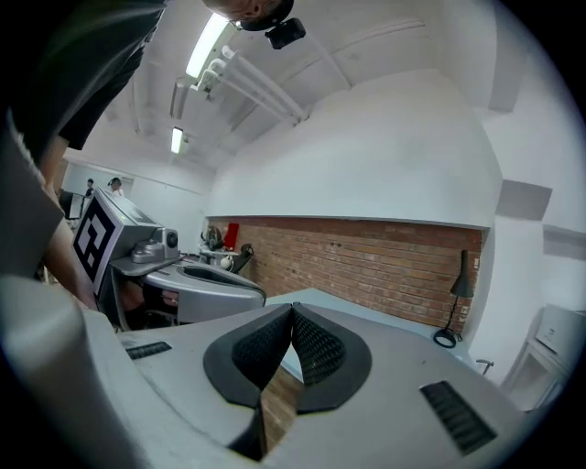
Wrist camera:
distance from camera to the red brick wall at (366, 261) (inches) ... 38.6
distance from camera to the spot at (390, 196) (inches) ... 31.5
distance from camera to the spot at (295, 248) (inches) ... 58.2
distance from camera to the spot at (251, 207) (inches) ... 78.2
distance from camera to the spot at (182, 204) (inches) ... 138.0
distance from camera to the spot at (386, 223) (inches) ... 36.0
